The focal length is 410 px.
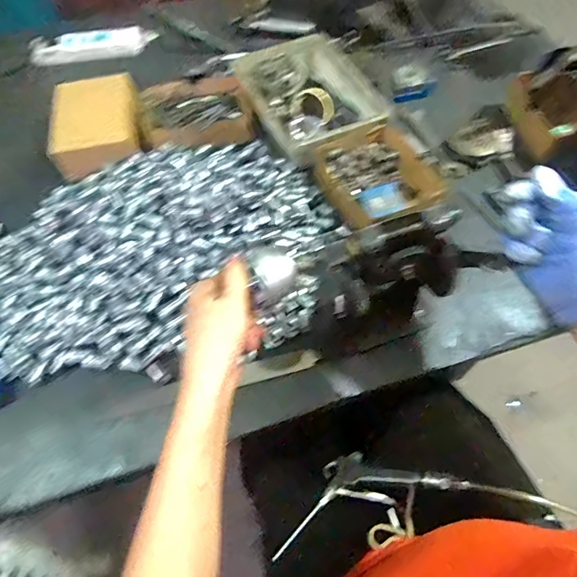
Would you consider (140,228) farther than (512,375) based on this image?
No

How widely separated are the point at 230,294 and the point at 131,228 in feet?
0.842

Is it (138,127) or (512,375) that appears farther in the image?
(512,375)

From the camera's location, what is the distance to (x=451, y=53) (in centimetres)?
82.3

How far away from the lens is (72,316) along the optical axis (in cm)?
50.1

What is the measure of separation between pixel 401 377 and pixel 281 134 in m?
0.393

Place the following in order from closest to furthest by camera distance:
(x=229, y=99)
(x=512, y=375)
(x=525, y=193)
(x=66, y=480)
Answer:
(x=525, y=193), (x=66, y=480), (x=229, y=99), (x=512, y=375)

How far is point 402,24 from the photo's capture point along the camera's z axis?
853 mm

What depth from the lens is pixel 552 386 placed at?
3.392 ft

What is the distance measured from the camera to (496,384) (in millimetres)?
1076

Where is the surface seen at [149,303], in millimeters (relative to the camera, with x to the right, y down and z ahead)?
(-175, 19, 518)

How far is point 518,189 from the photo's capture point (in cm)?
37.0

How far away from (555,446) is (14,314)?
3.849 feet

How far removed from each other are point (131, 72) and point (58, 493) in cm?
79.4

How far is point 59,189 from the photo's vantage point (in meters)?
0.617

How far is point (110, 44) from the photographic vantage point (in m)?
0.817

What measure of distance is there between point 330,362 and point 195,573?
26.5cm

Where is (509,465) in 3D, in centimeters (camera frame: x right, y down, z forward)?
(30.3, 24.2, 56.6)

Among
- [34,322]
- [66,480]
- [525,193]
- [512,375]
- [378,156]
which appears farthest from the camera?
[512,375]

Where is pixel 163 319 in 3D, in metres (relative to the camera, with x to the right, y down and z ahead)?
(-0.155, 0.038, 0.507)

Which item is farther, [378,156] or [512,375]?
[512,375]

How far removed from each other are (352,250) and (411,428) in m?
0.360

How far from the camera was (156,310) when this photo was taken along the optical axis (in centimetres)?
51.5
